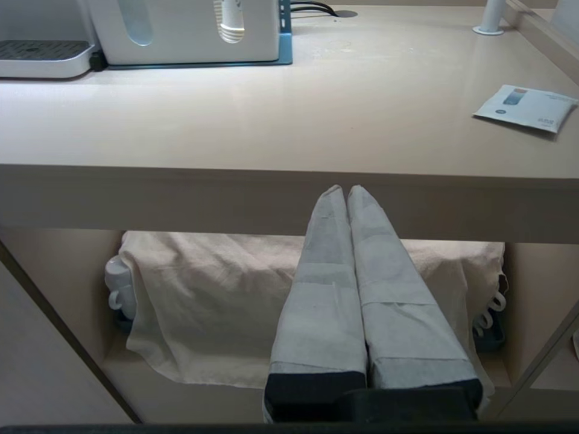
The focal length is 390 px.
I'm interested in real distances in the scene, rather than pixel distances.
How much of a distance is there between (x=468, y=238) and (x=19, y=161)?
51.5cm

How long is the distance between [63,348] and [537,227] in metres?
0.770

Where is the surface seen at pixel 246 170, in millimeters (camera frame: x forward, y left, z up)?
(418, 45, 49)

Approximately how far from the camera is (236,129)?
48.3cm

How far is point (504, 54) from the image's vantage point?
2.138 ft

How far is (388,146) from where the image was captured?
17.43 inches

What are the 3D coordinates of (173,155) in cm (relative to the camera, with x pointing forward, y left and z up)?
(44.3, 12.8, 6.8)

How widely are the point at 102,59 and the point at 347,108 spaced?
40.8 centimetres

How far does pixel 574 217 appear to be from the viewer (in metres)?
0.421

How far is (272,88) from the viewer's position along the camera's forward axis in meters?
0.569

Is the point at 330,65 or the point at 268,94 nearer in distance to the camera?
the point at 268,94

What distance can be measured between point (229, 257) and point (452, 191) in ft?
1.518

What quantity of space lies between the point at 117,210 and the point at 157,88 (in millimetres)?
207

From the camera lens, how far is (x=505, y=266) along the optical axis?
2.392ft

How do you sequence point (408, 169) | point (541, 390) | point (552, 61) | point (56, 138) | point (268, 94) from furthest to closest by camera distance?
point (541, 390) > point (552, 61) > point (268, 94) > point (56, 138) > point (408, 169)

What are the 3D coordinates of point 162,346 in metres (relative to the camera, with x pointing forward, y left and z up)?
(0.795, 0.253, -0.258)

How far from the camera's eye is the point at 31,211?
0.496m

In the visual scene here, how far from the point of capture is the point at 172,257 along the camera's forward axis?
0.763 meters

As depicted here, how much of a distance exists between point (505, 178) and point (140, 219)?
0.415m

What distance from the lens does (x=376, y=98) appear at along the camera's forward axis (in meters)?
0.535

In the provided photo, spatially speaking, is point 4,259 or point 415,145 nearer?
point 415,145

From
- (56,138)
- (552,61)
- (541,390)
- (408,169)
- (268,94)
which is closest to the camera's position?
(408,169)
